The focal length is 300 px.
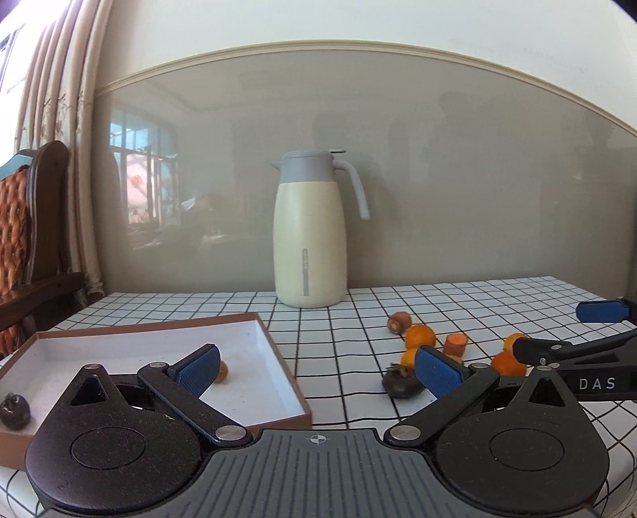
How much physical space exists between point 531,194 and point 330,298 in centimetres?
60.0

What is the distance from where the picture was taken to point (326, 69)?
54.9 centimetres

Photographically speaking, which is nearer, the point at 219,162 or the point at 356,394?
the point at 356,394

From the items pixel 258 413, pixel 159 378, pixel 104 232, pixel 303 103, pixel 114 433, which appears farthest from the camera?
pixel 104 232

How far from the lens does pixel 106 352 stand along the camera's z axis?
0.308m

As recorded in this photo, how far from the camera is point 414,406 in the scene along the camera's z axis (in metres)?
0.251

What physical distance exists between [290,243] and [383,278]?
256 mm

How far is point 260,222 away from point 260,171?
11.0cm

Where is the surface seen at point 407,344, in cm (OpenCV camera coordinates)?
(10.7, 8.2, 34.2)

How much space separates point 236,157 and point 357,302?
0.396m

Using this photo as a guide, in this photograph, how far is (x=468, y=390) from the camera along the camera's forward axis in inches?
3.02

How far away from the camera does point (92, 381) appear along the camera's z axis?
0.072 meters

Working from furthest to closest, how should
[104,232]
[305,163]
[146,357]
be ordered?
1. [104,232]
2. [305,163]
3. [146,357]

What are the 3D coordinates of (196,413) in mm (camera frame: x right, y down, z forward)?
(-32, 36, 67)

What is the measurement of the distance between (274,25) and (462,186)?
0.598 meters

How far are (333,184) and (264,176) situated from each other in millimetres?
184

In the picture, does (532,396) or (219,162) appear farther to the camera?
(219,162)

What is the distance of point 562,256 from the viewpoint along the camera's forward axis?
0.649 meters

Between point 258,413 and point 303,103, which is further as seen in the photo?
point 303,103

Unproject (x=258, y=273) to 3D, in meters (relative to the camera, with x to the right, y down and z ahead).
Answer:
(-0.131, -0.005, 0.647)

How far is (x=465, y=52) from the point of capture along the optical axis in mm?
537

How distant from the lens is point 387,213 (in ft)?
2.044

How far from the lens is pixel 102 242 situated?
24.52 inches
